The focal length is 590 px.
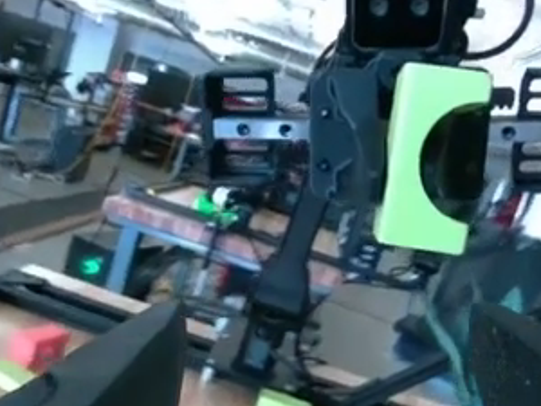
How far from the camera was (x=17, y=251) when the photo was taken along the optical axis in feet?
12.563

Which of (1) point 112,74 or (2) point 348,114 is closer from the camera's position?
(2) point 348,114

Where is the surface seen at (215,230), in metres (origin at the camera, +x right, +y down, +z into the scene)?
(-0.174, 0.088, 1.880)

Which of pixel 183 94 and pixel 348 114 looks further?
pixel 183 94

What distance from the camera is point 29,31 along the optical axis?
5.749 m

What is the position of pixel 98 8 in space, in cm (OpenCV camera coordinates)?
(-163.8, -185.5, 568.8)

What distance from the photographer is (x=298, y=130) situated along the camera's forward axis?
275 mm

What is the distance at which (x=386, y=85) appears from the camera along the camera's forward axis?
0.262 meters

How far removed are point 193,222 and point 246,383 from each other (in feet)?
3.848

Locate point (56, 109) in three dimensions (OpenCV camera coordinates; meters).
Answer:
(-2.114, -0.925, 5.883)

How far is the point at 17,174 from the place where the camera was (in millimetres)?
5778

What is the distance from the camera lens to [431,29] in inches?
10.74

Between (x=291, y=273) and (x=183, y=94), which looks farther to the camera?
(x=183, y=94)

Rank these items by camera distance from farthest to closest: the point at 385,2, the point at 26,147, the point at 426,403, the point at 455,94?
the point at 26,147 → the point at 426,403 → the point at 385,2 → the point at 455,94

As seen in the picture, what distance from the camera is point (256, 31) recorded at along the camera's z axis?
5.491 metres

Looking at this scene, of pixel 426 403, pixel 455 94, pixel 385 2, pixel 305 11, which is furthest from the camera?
pixel 305 11

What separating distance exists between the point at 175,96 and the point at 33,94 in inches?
56.98

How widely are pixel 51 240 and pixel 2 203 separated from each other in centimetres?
93.7

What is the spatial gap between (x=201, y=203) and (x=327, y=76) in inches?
77.34

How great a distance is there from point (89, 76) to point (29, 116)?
0.766 m

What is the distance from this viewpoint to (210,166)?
11.35 inches

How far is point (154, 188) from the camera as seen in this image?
225.6 cm

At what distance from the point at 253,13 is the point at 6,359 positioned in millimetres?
5200
